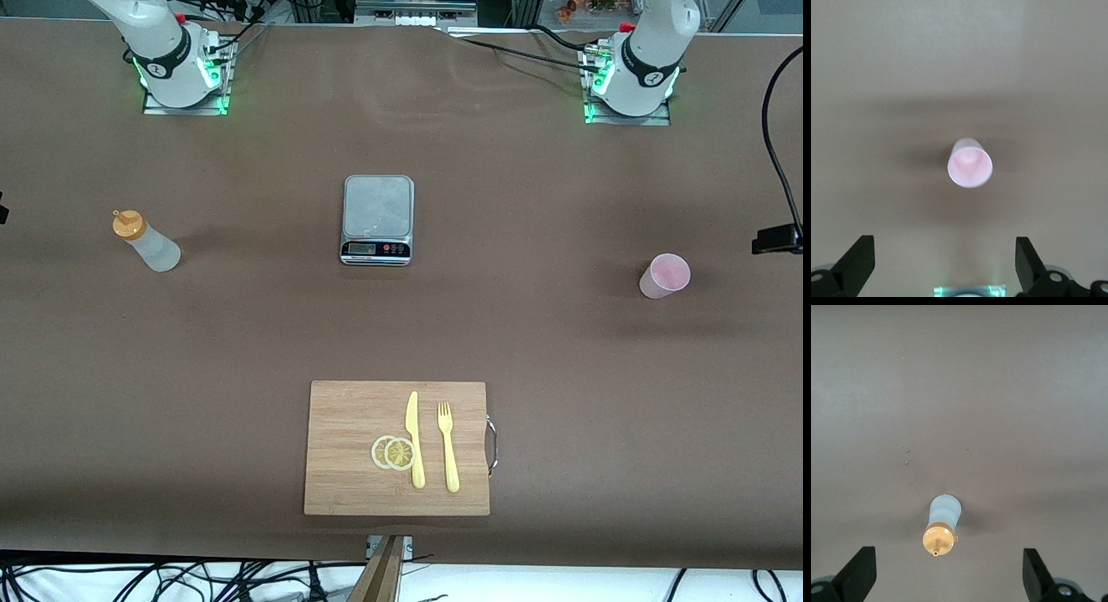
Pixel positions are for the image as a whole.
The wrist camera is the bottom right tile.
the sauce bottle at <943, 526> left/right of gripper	left
